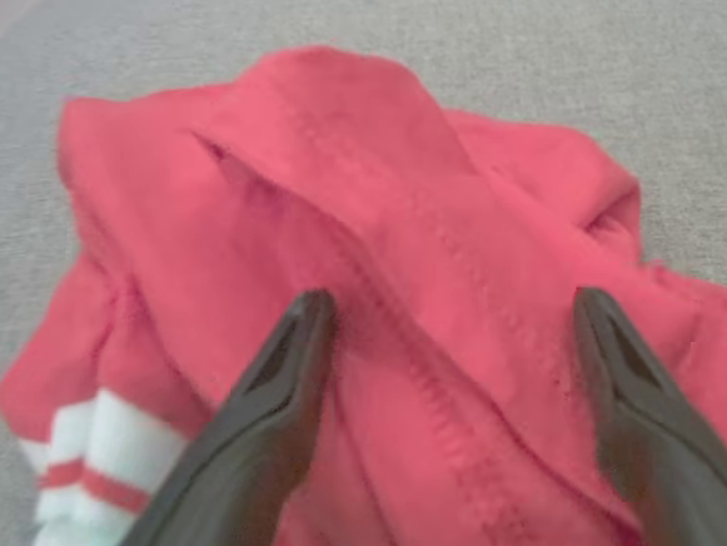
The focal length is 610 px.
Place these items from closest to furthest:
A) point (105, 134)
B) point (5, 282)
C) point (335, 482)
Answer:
1. point (335, 482)
2. point (105, 134)
3. point (5, 282)

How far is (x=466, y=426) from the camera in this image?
83 millimetres

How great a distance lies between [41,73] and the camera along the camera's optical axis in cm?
27.8

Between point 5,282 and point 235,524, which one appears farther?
point 5,282

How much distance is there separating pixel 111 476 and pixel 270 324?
0.032 meters

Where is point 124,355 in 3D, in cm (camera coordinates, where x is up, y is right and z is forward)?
(-1.3, -3.7, 10.2)

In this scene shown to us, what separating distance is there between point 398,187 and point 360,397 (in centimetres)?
3.2

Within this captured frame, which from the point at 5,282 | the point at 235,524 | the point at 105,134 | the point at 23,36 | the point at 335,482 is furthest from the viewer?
the point at 23,36

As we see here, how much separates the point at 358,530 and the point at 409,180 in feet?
0.175

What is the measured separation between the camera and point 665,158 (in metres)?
0.185

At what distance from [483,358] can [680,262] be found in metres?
0.109

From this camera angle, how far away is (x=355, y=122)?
0.355 ft

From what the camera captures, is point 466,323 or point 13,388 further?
point 13,388

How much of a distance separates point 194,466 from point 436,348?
0.115ft

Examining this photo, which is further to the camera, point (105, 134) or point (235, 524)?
point (105, 134)

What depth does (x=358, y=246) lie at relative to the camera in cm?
9.4

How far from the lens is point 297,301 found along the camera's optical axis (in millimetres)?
99

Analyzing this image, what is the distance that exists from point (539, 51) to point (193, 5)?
0.161 meters

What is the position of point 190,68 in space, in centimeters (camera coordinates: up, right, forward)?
(8.2, -6.8, 25.5)

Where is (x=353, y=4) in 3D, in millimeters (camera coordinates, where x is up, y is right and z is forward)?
(117, -4, 268)

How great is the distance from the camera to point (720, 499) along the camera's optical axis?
64 mm

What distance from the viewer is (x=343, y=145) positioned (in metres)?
0.100

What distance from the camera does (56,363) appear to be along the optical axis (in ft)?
0.435
